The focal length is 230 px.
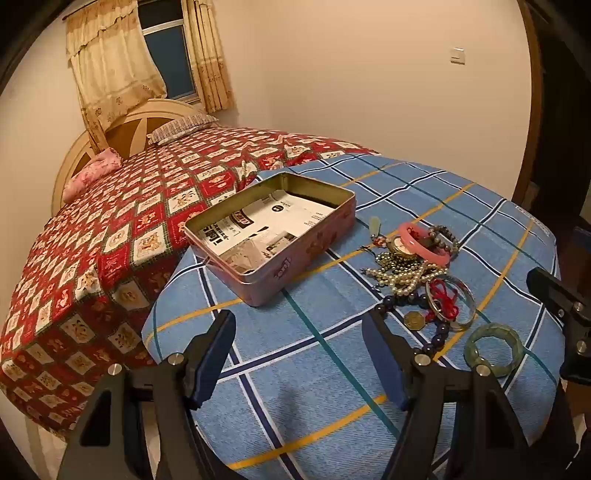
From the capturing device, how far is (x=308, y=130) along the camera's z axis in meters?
1.869

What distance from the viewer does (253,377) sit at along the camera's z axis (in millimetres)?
167

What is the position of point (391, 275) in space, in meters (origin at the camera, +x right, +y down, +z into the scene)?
(0.105, 0.023, 0.240)

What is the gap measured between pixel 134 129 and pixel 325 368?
7.536ft

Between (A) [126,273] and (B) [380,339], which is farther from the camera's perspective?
(A) [126,273]

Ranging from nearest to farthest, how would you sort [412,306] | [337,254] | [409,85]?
[412,306]
[337,254]
[409,85]

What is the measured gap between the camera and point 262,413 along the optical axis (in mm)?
142

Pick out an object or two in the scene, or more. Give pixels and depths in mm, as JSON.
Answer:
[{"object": "blue checked cloth", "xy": [325, 369], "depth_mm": 169}, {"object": "pink tin box", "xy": [307, 255], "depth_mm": 253}]

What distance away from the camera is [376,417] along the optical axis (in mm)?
129

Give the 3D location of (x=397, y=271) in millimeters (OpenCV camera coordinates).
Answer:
(113, 20, 239)

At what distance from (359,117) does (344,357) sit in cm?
165.3

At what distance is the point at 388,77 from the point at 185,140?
4.669ft

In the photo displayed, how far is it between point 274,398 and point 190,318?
123mm

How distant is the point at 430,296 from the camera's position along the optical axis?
193mm

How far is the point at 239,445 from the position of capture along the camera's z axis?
0.122m

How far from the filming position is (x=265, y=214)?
13.84 inches

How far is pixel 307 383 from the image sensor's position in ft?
0.526

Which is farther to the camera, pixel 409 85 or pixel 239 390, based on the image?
pixel 409 85
